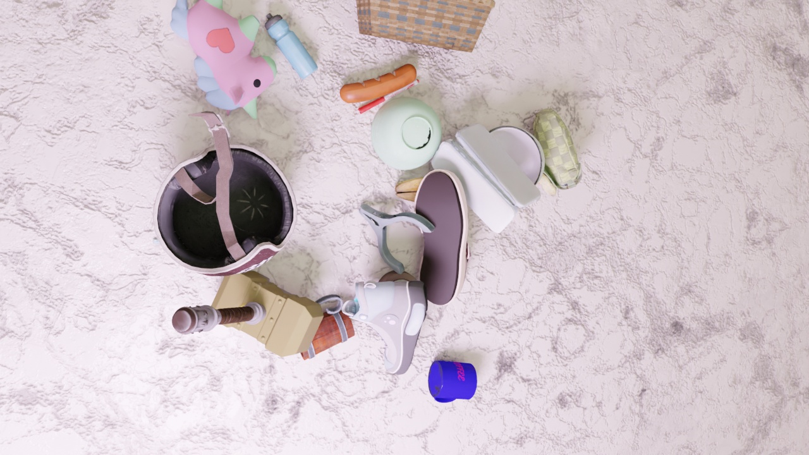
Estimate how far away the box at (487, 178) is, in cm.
117.0
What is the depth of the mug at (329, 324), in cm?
116.7
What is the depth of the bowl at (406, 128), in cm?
117.2
